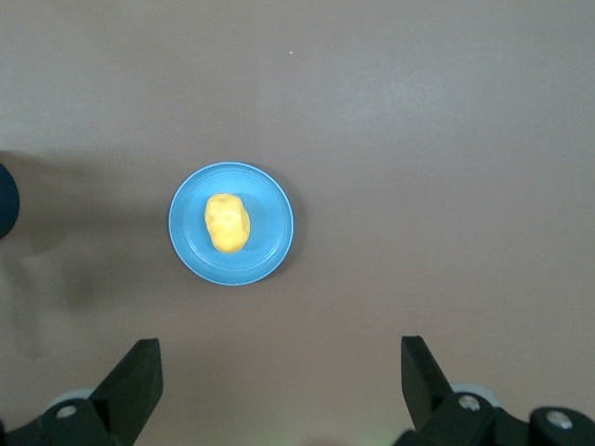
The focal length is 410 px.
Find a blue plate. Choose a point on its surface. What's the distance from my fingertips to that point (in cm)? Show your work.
Where the fingertips would meet: at (281, 344), depth ≈ 16.4 cm
Blue plate: at (265, 251), depth ≈ 65.4 cm
Forward = object depth − fingertip depth = 65.4 − 16.4 = 49.0 cm
Right of the fingertips ≈ -5.8 cm
Down from the fingertips ≈ 2.9 cm
Total distance = √(forward² + right² + down²) = √(49.0² + (-5.8)² + 2.9²) = 49.4 cm
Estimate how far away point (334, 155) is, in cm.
64.4
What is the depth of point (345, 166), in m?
0.646
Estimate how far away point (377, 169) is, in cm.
64.6
